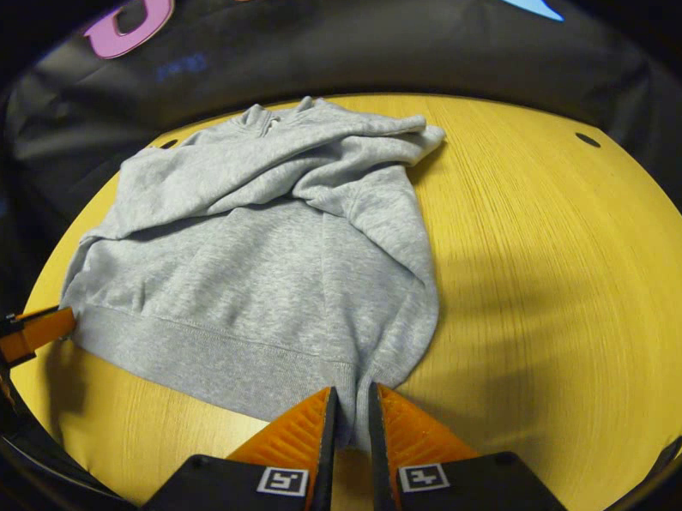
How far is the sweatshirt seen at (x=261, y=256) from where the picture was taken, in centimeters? About 21 cm
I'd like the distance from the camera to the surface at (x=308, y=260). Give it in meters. About 0.20 m
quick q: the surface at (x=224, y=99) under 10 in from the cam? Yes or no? No
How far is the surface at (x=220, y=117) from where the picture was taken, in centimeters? About 55 cm
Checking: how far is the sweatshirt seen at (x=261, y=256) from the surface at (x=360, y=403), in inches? About 6 in
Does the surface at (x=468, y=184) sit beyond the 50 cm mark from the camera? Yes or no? No
